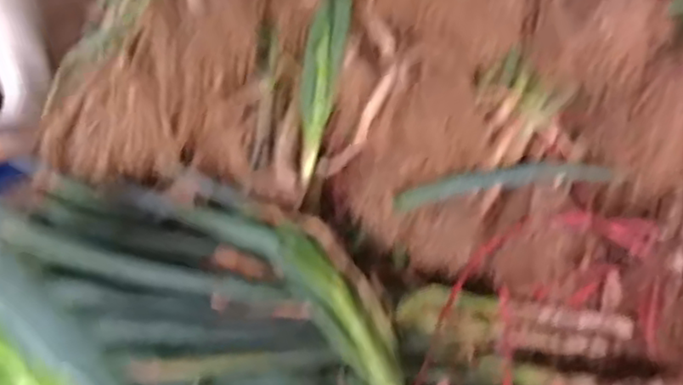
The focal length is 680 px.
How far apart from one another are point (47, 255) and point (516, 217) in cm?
60.7

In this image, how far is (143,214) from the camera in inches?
37.88

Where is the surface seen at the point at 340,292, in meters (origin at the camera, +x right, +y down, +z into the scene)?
(-0.001, 0.124, 0.840)

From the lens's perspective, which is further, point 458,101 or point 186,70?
point 186,70

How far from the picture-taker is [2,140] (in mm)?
1162

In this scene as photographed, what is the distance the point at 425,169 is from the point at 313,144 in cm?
16.7

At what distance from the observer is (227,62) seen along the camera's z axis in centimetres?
103.4

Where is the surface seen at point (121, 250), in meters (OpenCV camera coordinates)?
(-0.276, 0.072, 0.856)

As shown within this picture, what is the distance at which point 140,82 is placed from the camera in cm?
103.6

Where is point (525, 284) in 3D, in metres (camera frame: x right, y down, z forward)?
(0.256, 0.128, 0.941)

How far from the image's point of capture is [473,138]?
938mm

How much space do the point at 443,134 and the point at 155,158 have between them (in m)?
0.438

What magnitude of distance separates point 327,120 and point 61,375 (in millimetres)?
687

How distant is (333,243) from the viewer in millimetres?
878

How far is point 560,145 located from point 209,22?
1.832 ft

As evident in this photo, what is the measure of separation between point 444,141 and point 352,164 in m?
0.144

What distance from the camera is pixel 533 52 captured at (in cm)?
101.6

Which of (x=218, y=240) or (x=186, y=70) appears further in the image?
(x=186, y=70)

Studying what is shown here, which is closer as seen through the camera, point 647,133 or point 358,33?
point 647,133

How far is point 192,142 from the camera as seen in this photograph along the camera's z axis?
1068mm

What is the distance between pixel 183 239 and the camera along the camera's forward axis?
90.7cm
